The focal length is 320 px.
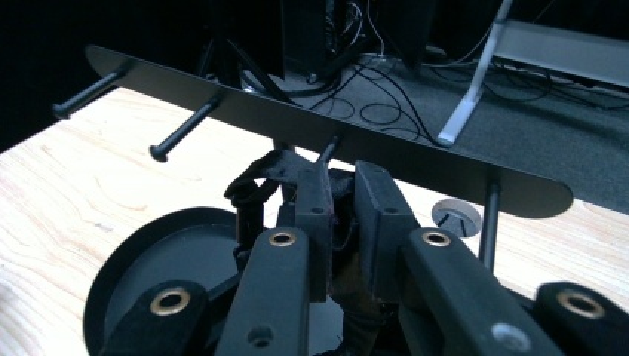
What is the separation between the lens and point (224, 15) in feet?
4.340

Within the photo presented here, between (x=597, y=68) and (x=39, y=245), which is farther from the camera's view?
(x=597, y=68)

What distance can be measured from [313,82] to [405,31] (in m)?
0.487

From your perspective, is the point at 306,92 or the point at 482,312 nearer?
the point at 482,312

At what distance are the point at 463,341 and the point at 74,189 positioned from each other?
449 millimetres

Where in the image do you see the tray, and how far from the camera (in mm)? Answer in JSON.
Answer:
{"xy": [147, 252], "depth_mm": 312}

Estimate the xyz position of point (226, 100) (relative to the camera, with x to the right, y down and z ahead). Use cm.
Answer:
(-4.2, -3.8, 15.6)

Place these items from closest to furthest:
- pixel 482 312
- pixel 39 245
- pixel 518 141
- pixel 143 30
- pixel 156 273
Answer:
pixel 482 312
pixel 156 273
pixel 39 245
pixel 143 30
pixel 518 141

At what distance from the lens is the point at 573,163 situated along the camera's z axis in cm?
125.6

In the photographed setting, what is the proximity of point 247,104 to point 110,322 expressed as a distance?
0.787 ft

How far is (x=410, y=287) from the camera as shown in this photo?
0.237ft

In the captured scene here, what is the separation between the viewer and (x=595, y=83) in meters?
1.553

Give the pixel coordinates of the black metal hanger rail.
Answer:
[416,159]

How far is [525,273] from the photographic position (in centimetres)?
28.7

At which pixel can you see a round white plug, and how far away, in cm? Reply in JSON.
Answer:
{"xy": [456, 217], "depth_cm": 33.6}

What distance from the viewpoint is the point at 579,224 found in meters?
0.318

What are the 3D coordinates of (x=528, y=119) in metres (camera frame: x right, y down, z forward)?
(0.970, -0.264, 1.445)

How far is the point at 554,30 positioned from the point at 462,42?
1.617 ft

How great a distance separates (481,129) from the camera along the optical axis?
55.25 inches

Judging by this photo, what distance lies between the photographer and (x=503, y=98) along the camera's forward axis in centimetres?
155.3
